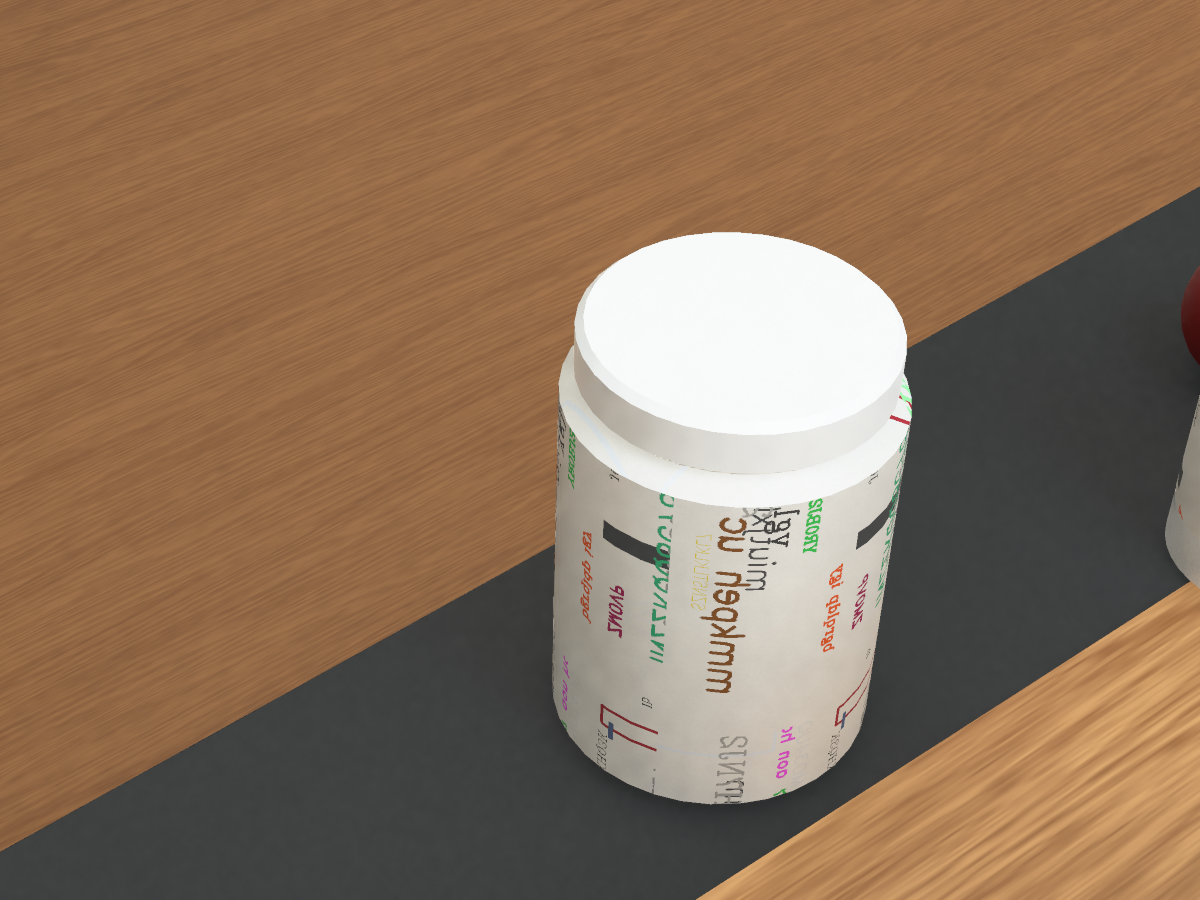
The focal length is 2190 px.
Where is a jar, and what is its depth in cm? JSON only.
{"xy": [725, 513], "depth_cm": 48.1}
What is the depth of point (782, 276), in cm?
51.3
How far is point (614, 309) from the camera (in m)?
0.50
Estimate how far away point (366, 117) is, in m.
1.94
